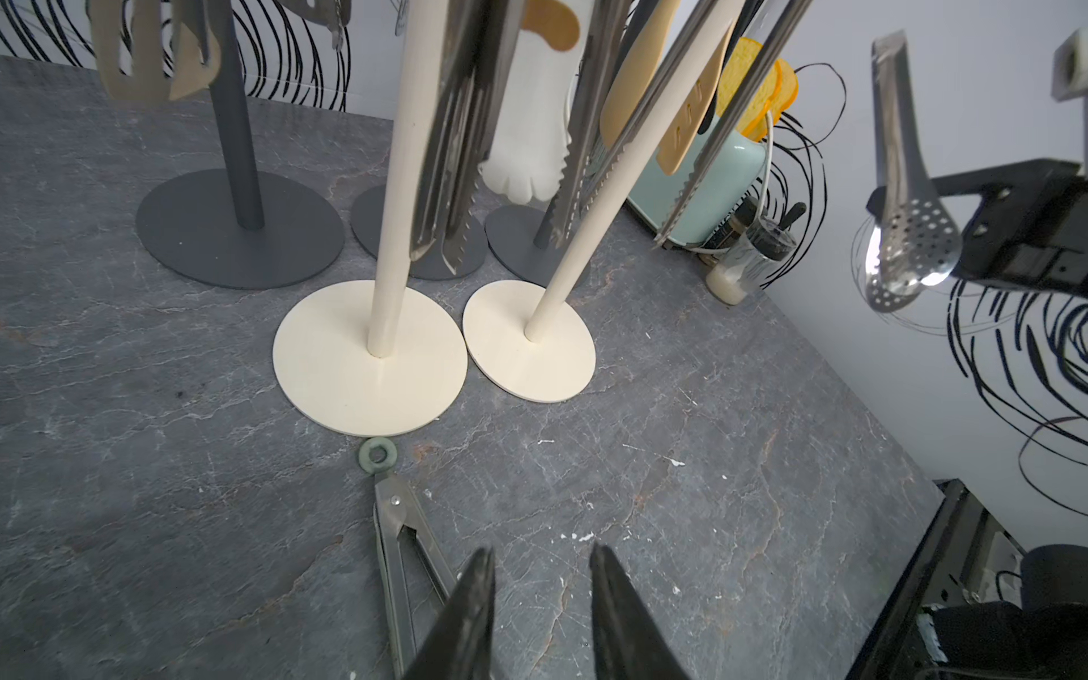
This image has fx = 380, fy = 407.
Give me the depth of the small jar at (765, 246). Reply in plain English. The small jar at (765, 246) is at a depth of 51.3 cm.
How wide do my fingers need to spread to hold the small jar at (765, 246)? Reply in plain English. From the image, the width of the small jar at (765, 246) is estimated at 6.2 cm.
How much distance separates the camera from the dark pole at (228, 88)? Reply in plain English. The depth of the dark pole at (228, 88) is 24.5 cm.
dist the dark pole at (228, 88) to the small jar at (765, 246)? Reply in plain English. distance from the dark pole at (228, 88) to the small jar at (765, 246) is roughly 57.2 cm
